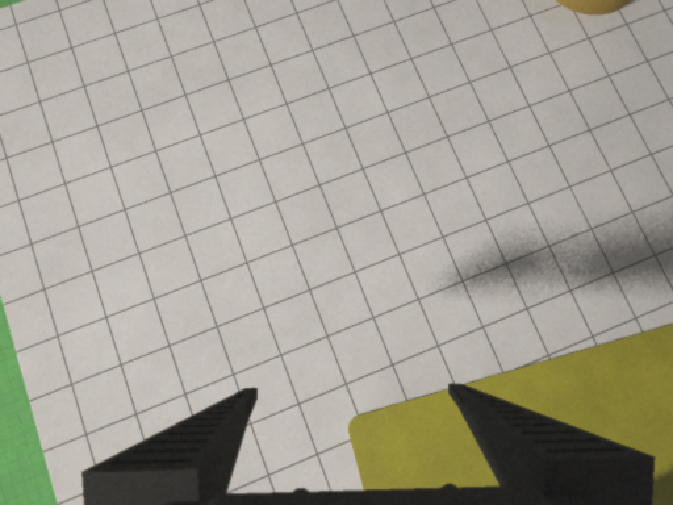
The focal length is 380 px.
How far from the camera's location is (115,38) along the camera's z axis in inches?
12.33

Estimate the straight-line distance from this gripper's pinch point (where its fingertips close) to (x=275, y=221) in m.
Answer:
0.162

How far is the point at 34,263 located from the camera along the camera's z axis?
11.24 inches

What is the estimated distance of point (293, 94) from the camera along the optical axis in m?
0.308

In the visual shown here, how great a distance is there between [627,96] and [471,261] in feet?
0.624

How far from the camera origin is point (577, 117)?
308 millimetres

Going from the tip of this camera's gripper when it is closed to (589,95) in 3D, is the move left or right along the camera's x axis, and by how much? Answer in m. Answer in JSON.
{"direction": "right", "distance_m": 0.198}

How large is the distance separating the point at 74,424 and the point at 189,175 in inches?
7.67

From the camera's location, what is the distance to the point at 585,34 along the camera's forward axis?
0.319 metres

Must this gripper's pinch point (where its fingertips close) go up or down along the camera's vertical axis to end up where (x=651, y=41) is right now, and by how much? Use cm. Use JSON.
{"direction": "up", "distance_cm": 23.4}

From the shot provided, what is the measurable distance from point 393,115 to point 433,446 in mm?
249

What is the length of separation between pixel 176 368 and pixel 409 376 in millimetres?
167

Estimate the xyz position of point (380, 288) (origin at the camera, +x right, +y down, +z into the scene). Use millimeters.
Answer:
(33, 27, 286)

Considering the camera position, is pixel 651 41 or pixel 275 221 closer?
pixel 275 221

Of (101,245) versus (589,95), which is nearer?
(101,245)

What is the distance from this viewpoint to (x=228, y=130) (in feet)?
0.994

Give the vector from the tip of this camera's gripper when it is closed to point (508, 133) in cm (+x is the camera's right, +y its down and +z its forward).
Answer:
(12.9, -15.3, 14.2)

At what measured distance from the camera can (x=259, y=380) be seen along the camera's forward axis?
27.5 cm

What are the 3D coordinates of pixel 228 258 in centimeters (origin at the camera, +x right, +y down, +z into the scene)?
(-8.1, 0.4, 28.8)

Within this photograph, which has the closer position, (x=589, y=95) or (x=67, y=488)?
(x=67, y=488)

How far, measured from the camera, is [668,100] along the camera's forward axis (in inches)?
12.27

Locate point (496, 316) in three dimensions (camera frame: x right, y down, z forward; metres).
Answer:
(0.118, 0.047, 0.284)

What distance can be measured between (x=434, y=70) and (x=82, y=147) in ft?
0.938

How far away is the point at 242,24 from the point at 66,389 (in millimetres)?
310

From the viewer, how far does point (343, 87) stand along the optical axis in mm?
310
